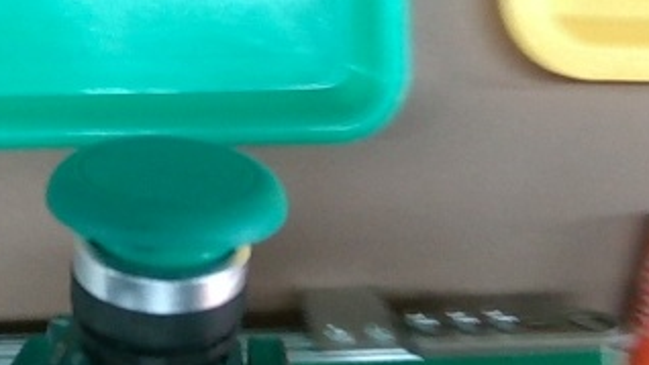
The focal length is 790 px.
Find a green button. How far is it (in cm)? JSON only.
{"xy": [170, 206], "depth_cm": 12.7}
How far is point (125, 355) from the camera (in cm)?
12.5
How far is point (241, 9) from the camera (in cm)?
34.3
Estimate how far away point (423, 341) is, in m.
0.289
